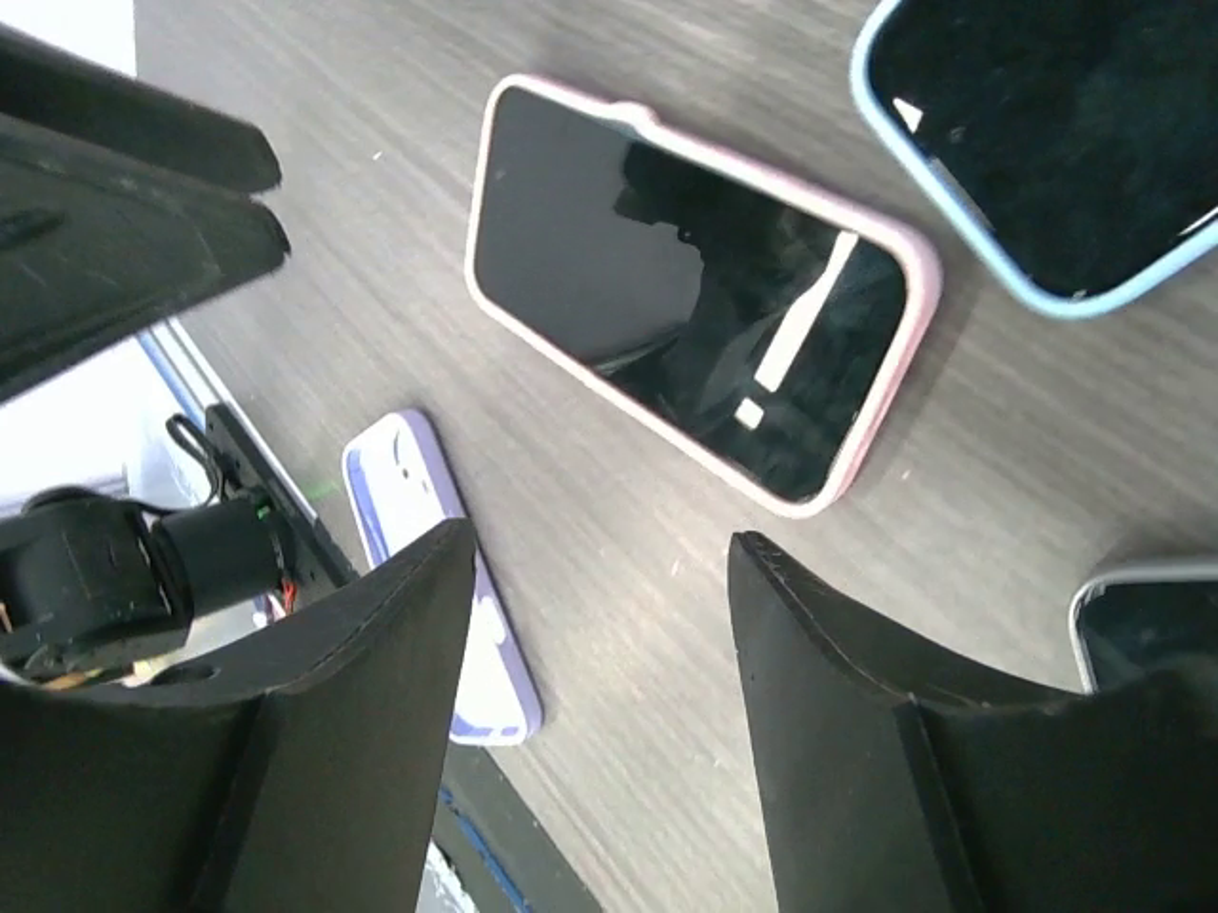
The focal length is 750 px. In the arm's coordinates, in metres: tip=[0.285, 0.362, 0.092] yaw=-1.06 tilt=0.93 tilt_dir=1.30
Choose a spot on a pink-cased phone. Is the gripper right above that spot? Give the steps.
Pink-cased phone: pixel (636, 118)
Spot straight below the gripper: (769, 477)
Offset right in the picture ≈ -0.045 m
Offset up in the picture ≈ 0.091 m
Picture right, in the arm's axes = (cos(yaw), sin(yaw)) = (cos(-1.06), sin(-1.06)) = (0.489, -0.872)
Picture up, in the arm's axes = (-sin(yaw), cos(yaw)) = (0.872, 0.489)
Move = offset right × picture right + offset up × picture up = -0.045 × (0.489, -0.872) + 0.091 × (0.872, 0.489) = (0.057, 0.084) m
Target = tip + move = (0.285, 0.362) + (0.057, 0.084) = (0.342, 0.446) m
Length of the move = √(0.057² + 0.084²) = 0.102 m
Lined up (within 0.02 m)? 0.102 ≥ 0.02, so no
